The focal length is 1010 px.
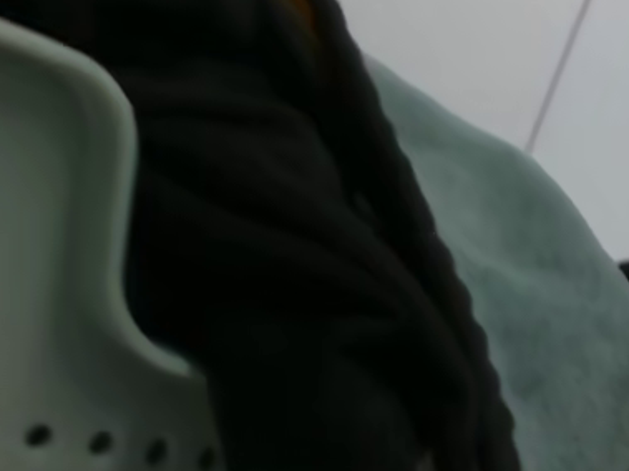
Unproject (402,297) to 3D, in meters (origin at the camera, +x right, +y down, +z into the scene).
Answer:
(0.013, 0.009, 0.148)

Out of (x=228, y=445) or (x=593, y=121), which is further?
(x=593, y=121)

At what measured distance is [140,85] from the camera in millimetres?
143

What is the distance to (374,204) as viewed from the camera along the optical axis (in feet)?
0.548

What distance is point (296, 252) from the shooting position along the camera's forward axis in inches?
5.52

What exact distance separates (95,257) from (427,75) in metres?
0.432

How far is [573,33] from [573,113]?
0.163 feet

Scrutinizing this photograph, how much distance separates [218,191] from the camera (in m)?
0.139

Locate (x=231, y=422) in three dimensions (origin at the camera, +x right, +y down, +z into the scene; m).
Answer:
(-0.011, 0.026, 0.140)

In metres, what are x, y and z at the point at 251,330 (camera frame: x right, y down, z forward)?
(-0.009, 0.013, 0.141)

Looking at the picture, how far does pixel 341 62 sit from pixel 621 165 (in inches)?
21.08

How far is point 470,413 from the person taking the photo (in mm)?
156

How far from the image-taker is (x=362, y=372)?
14.3 cm

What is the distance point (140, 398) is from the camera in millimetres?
151

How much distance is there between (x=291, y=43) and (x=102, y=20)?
0.099 feet

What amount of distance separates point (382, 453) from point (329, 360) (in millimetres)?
16

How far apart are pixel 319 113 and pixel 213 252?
38 mm

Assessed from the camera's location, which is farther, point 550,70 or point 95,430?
point 550,70

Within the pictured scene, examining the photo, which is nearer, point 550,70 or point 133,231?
point 133,231

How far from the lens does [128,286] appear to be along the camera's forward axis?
0.143 metres

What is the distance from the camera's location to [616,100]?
0.645 metres
